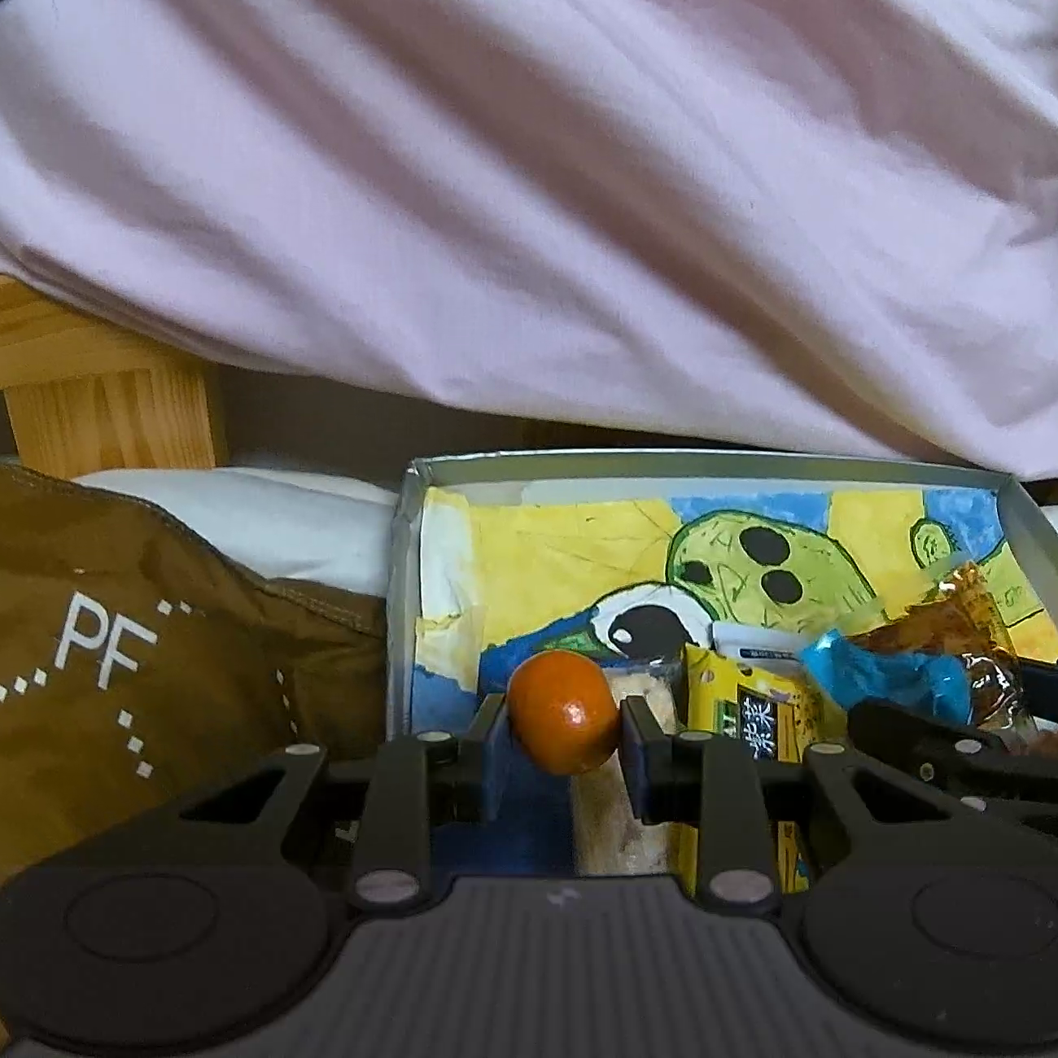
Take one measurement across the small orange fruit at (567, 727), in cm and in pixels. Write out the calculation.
Actual size ~ 3.1 cm
Edges: (540, 654), (585, 772)
Size in pixels = sqrt((585 - 540)**2 + (772 - 654)**2) = 126 px
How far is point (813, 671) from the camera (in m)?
0.190
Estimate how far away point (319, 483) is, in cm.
25.2
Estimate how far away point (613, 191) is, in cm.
18.4
